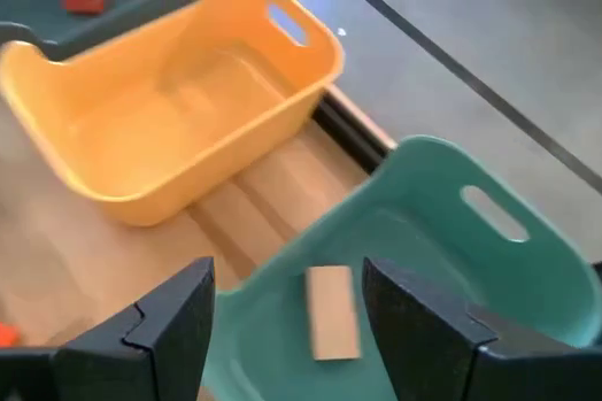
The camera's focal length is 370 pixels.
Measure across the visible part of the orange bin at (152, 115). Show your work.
True size ≈ 18.6 cm
Edge pixels: (37, 143), (333, 77)
Size in pixels = √((333 − 37)² + (143 − 77)²) = 303 px
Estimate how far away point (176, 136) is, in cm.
31.0
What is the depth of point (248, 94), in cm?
33.6
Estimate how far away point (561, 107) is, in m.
1.495
